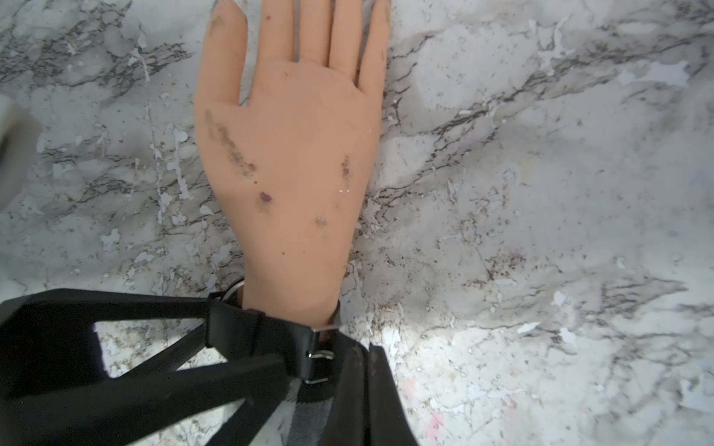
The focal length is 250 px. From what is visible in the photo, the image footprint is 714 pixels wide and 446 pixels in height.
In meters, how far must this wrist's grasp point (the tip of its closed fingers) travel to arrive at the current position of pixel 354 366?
0.013

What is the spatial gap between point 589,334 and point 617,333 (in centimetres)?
1.4

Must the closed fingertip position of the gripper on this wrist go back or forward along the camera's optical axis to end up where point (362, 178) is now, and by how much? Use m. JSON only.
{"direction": "forward", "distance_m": 0.019}

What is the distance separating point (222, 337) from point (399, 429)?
0.316 feet

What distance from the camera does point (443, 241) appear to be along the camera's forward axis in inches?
5.58

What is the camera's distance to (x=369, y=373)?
0.267 ft

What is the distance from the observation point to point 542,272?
135 millimetres

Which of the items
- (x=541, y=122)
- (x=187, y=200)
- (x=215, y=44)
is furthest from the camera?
(x=187, y=200)

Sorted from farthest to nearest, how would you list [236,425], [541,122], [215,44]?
[541,122] > [215,44] > [236,425]

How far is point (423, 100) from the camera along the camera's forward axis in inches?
5.65

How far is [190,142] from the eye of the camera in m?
0.161

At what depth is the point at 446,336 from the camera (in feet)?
0.464

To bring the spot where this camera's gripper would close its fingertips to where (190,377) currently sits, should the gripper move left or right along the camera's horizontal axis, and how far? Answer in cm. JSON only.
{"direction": "left", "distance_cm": 4.7}

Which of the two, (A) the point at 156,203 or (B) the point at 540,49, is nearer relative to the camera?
(B) the point at 540,49

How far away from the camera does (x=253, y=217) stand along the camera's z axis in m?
0.099

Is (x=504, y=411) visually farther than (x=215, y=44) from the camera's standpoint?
Yes

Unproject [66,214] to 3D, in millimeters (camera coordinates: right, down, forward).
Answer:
(-202, -4, 172)

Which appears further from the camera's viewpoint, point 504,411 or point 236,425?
point 504,411

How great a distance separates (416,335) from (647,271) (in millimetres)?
124

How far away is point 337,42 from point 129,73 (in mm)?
150

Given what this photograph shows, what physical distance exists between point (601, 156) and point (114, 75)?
30.2 cm

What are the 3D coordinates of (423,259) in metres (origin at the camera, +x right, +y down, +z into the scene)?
(0.037, 0.020, 0.143)

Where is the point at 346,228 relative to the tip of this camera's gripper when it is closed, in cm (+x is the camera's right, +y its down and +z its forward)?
(-0.6, -4.8, 1.7)

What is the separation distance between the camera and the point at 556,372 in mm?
135

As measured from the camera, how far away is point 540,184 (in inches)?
5.34

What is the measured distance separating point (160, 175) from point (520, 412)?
254mm

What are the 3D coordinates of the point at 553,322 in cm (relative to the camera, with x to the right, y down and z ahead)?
(10.5, 5.1, 13.5)
